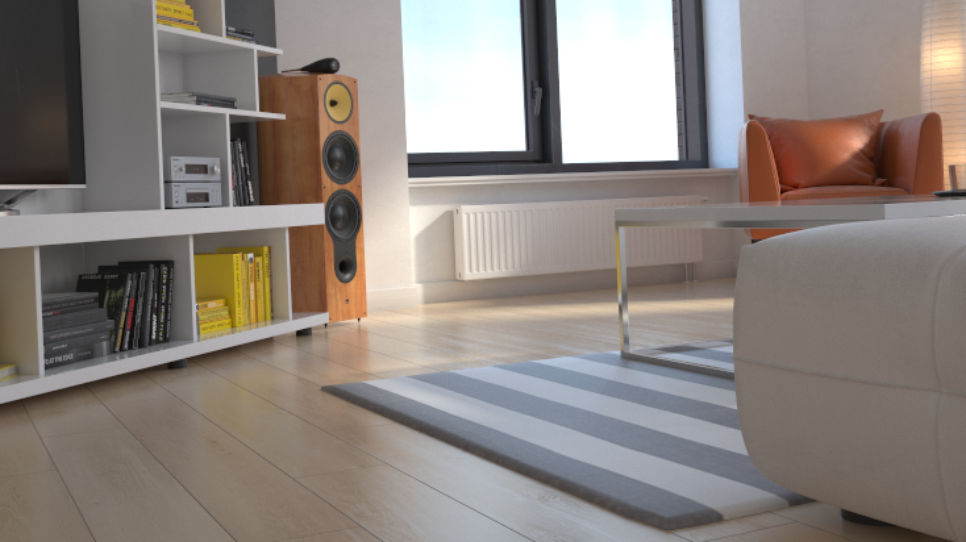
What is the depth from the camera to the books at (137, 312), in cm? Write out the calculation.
Edges: (130, 263), (130, 349)
True span parallel to the image plane ≈ 26.9 cm
Span in pixels = 349 - 263 = 86 px
Focal length ≈ 1170 px
Depth = focal length · true span / span in pixels = 1170 · 26.9 / 86 = 366.0 cm
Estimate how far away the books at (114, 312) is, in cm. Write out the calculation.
Edges: (113, 270), (113, 352)
True span parallel to the image plane ≈ 24.6 cm
Span in pixels = 352 - 270 = 82 px
Depth = focal length · true span / span in pixels = 1170 · 24.6 / 82 = 351.0 cm
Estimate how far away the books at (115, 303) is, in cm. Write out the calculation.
Edges: (113, 270), (113, 352)
True span parallel to the image plane ≈ 24.8 cm
Span in pixels = 352 - 270 = 82 px
Depth = focal length · true span / span in pixels = 1170 · 24.8 / 82 = 353.9 cm
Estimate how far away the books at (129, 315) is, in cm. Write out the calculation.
Edges: (137, 271), (126, 349)
True span parallel to the image plane ≈ 24.4 cm
Span in pixels = √((137 - 126)² + (349 - 271)²) = 79 px
Depth = focal length · true span / span in pixels = 1170 · 24.4 / 79 = 361.4 cm
